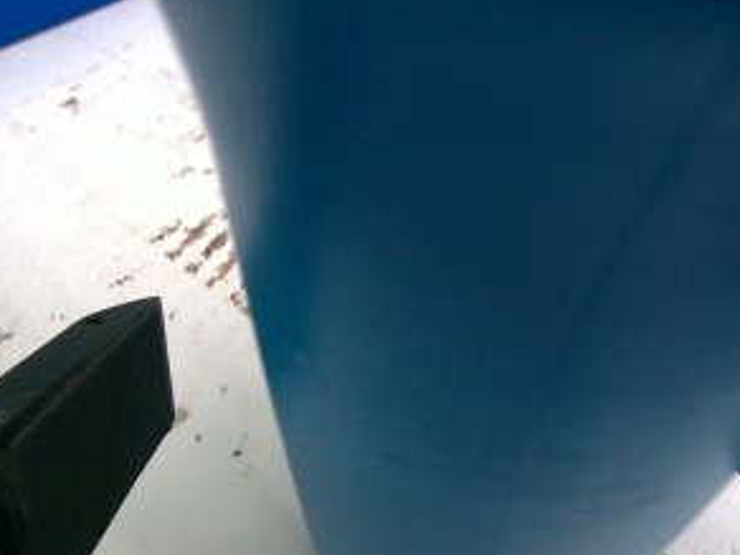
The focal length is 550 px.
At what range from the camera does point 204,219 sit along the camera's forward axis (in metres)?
0.22

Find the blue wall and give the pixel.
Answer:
[551, 297]

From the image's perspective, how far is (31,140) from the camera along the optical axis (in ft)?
0.85

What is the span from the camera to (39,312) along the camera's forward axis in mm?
195

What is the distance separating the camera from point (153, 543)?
0.15m

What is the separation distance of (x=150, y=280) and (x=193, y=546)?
0.10 metres

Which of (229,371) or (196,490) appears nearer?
(196,490)

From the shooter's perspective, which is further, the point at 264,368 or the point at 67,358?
the point at 264,368

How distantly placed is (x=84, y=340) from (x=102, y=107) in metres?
0.24

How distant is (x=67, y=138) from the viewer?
0.26 meters

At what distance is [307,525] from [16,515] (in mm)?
101

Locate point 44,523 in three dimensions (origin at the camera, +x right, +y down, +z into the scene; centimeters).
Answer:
(-3.6, 2.8, 6.2)

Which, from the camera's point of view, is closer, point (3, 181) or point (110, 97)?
point (3, 181)

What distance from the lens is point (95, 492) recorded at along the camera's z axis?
71 mm

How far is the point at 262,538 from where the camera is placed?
146mm

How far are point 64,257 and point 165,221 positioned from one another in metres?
0.04

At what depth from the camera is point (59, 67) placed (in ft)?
0.99

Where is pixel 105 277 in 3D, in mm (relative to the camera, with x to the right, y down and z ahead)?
(-98, 0, 205)
